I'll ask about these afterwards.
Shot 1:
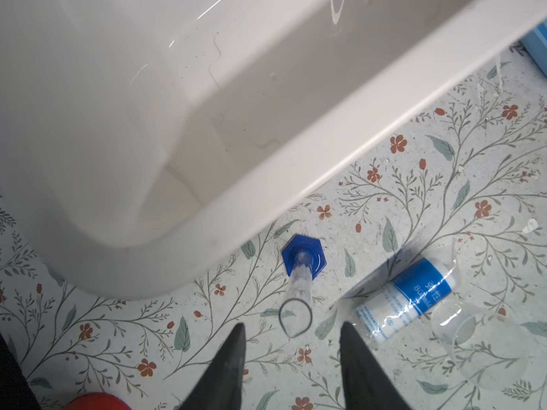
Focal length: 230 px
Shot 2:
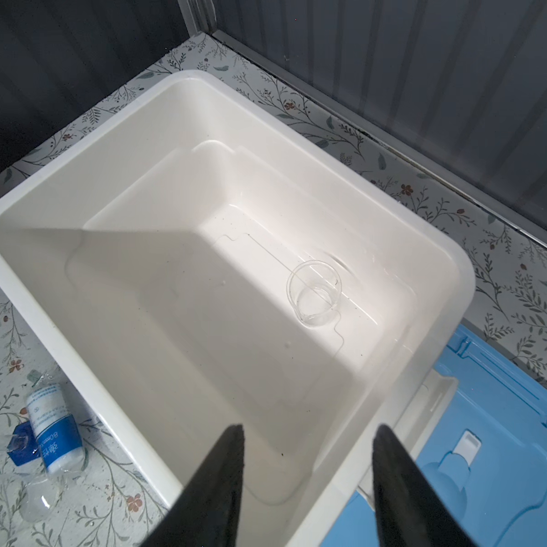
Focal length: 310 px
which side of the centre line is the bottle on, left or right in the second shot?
Left

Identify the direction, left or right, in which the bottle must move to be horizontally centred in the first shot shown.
Left

